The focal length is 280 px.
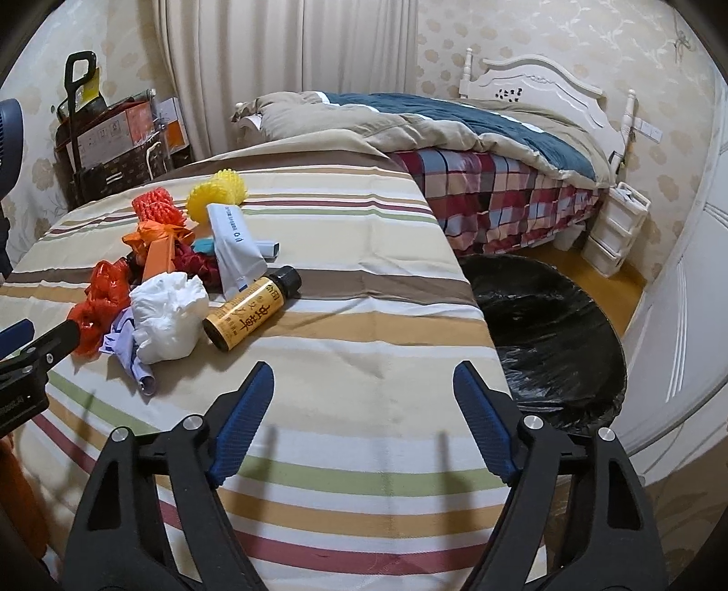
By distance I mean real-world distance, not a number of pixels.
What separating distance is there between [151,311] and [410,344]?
0.16 meters

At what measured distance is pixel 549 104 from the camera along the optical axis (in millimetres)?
1390

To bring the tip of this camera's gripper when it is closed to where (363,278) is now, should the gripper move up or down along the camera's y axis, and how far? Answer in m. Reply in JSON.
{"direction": "up", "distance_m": 0.048}

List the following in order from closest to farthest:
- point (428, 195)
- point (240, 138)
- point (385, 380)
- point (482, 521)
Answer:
point (482, 521), point (385, 380), point (428, 195), point (240, 138)

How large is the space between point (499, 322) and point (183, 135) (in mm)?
1945

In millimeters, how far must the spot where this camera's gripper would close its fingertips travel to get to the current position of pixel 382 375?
25

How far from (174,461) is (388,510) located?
0.305ft

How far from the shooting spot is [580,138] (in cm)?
110.3

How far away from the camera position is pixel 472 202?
27.34 inches

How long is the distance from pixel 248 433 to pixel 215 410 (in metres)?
0.01

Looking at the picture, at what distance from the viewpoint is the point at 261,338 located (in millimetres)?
164

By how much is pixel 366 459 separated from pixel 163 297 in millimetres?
143

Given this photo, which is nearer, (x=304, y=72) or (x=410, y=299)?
(x=410, y=299)

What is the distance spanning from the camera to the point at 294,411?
13.3cm

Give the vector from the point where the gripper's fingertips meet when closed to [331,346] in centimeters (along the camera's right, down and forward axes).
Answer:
(-2.0, -0.5, 3.4)

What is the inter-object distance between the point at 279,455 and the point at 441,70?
118.12 inches

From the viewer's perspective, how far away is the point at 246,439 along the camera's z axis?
8.1 centimetres

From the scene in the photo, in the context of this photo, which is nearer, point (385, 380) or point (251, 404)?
point (251, 404)

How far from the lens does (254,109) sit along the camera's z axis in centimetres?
102.1

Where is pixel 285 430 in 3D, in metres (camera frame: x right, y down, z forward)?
(-0.040, 0.068, 0.125)

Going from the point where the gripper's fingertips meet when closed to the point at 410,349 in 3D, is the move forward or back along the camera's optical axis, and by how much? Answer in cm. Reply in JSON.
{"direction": "forward", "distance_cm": 3.4}

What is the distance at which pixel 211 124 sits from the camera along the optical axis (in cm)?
147.8

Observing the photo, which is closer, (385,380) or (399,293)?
(385,380)

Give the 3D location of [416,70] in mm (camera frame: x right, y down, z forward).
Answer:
(481, -2060, 1958)

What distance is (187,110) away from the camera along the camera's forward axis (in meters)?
1.29

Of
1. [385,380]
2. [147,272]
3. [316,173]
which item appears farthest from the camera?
[316,173]

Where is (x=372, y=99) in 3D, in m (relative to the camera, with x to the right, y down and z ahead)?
(0.036, -0.886, 1.060)
